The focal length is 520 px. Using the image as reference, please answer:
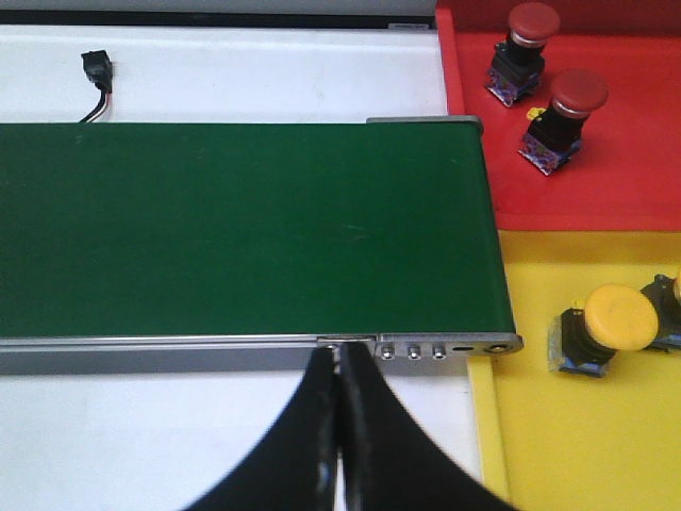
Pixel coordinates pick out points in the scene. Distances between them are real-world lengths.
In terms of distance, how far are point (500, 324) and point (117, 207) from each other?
23.5 cm

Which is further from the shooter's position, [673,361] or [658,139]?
[658,139]

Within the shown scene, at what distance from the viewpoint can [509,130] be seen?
17.28 inches

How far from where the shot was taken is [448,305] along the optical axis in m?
0.294

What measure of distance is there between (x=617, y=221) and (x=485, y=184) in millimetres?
105

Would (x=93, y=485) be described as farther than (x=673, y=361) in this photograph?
No

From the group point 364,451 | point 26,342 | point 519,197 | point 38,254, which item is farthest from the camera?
point 519,197

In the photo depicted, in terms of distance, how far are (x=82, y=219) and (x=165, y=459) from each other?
0.502ft

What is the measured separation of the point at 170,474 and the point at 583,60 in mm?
470

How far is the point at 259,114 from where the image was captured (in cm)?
45.0

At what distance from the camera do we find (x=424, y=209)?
12.74 inches

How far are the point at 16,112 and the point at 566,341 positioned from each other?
46.4 cm

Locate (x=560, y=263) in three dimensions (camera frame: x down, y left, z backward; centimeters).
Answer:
(1.5, -16.1, -38.0)

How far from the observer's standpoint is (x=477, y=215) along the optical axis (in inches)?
12.66

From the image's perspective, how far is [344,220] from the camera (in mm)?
319

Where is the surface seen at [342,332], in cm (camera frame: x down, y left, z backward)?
(4.9, -0.3, -28.6)

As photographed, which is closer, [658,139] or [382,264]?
[382,264]

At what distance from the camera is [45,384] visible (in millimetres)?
341

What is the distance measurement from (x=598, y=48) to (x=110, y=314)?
1.529 feet

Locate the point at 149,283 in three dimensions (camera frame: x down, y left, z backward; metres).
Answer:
(0.023, 0.106, -0.298)

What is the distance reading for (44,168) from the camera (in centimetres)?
33.3

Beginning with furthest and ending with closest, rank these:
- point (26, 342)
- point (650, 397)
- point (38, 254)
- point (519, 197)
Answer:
point (519, 197) → point (650, 397) → point (38, 254) → point (26, 342)

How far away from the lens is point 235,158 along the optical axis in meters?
0.339
